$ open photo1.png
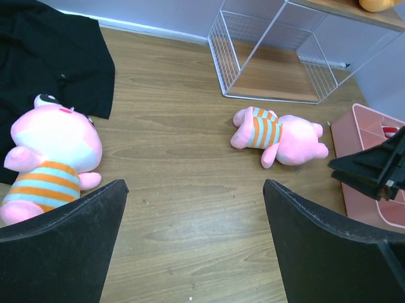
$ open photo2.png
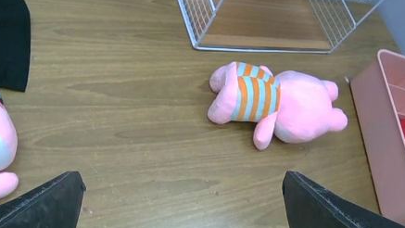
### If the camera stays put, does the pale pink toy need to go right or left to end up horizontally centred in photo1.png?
left

